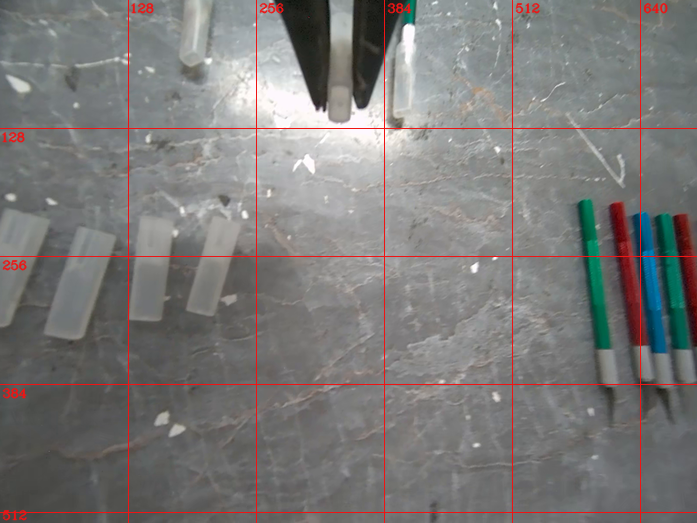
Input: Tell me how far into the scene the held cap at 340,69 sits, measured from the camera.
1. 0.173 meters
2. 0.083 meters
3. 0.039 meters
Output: 2
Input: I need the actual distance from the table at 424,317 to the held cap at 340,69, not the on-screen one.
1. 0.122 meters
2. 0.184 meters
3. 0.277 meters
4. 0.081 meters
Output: 1
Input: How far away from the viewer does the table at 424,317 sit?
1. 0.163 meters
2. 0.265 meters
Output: 1
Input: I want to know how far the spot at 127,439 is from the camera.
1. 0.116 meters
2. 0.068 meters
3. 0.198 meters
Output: 1
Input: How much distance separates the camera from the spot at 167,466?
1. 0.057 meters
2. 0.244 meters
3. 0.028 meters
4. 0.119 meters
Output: 4
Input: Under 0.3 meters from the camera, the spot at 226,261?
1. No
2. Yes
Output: 2
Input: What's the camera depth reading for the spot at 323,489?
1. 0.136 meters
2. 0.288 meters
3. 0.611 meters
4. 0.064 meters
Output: 1
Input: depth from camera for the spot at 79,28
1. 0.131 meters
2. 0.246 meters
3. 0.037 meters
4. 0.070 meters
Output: 1
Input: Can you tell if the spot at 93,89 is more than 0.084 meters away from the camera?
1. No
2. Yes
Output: 2
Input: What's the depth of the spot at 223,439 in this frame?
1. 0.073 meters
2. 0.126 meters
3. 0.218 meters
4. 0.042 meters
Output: 2
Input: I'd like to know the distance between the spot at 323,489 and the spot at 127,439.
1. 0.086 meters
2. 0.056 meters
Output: 1
